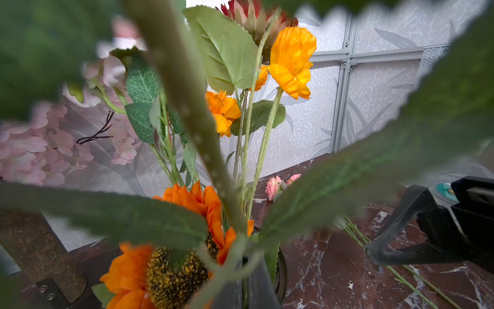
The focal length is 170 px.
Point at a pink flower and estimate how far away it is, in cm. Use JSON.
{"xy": [273, 182], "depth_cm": 53.2}
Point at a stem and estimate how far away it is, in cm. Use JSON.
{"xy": [265, 142], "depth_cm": 19.5}
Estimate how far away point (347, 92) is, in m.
0.73
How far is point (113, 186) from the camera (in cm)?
46.9
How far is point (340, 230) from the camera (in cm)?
44.0
